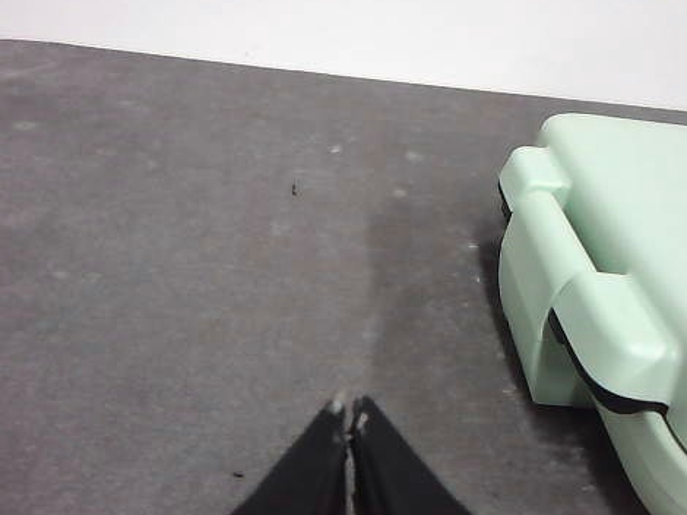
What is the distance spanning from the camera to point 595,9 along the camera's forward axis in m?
0.671

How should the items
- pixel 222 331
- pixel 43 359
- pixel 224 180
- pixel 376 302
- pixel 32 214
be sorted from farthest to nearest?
1. pixel 224 180
2. pixel 32 214
3. pixel 376 302
4. pixel 222 331
5. pixel 43 359

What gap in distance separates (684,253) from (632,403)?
7.0 centimetres

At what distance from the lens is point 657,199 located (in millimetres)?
296

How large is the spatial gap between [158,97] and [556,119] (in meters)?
0.364

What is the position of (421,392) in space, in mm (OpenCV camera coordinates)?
(36, 62, 303)

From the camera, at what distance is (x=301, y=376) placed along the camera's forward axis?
30.4 centimetres

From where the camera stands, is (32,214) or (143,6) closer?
(32,214)

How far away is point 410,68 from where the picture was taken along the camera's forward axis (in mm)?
703

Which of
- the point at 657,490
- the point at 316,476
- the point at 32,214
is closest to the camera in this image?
the point at 316,476

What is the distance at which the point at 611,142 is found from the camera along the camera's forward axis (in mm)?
352

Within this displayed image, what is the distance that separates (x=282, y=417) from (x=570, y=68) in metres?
0.564

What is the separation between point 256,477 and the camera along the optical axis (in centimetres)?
25.5

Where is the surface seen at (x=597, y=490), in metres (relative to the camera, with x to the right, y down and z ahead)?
(0.101, 0.093, 0.265)

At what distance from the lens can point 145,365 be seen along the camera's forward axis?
0.302m

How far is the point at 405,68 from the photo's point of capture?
703 mm

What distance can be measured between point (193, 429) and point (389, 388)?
0.292 feet

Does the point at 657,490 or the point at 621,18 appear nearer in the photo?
the point at 657,490

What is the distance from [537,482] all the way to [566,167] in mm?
155

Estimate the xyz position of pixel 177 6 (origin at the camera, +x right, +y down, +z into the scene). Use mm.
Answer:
(-166, -252, 672)

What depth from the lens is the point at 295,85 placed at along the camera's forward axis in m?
0.659

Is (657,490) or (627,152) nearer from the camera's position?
(657,490)

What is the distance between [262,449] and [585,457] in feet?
0.444
